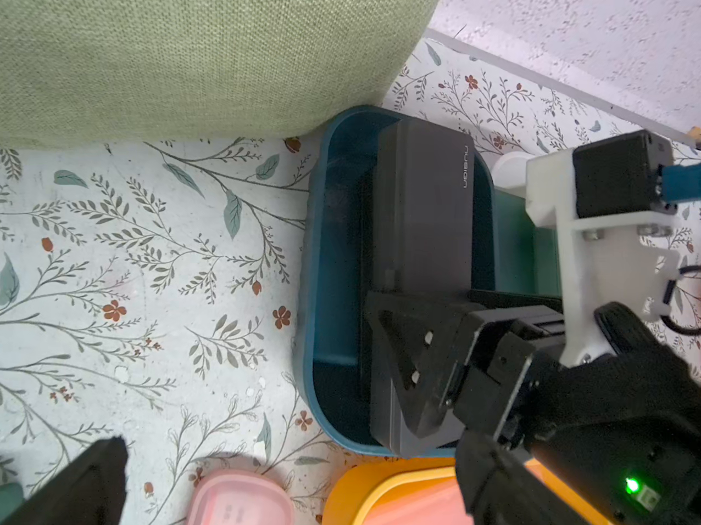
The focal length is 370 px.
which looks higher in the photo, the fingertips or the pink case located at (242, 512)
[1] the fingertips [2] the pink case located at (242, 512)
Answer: [1]
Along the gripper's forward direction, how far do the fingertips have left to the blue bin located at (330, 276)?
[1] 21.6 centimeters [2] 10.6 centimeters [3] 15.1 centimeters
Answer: [1]
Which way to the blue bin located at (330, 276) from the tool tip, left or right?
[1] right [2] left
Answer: [1]
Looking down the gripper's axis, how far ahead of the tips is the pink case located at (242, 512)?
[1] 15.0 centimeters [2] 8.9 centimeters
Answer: [2]
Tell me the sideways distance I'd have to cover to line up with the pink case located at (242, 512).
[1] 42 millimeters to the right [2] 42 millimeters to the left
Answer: [2]
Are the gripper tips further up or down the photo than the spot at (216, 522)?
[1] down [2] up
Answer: [2]
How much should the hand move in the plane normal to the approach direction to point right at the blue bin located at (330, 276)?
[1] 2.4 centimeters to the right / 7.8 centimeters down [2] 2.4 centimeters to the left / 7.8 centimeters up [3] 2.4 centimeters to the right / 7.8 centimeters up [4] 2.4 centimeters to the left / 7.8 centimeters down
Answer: [1]
